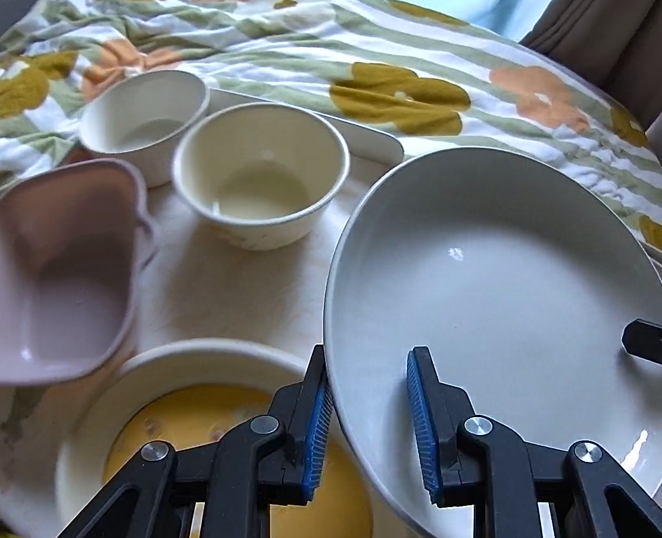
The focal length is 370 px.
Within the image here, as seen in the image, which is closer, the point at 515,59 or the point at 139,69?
the point at 139,69

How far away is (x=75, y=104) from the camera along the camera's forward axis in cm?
56.3

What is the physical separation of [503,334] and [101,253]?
10.09 inches

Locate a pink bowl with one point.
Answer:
(50, 281)

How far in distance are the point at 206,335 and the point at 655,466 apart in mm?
250

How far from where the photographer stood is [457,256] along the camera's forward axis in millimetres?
135

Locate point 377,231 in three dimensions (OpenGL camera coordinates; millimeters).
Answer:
(15, 13, -121)

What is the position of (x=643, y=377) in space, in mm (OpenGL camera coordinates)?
(143, -52, -120)

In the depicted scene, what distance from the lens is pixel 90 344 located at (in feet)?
0.681

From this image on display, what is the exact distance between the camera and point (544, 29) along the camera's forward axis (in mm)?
918

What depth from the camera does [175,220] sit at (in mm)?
254

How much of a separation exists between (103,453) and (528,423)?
0.716ft

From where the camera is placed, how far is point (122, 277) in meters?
0.224

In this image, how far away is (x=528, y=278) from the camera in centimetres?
13.7

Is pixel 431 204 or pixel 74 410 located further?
pixel 74 410

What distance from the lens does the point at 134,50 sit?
26.12 inches

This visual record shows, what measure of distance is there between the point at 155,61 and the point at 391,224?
819mm

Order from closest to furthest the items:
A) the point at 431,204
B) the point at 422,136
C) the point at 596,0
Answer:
the point at 431,204
the point at 422,136
the point at 596,0
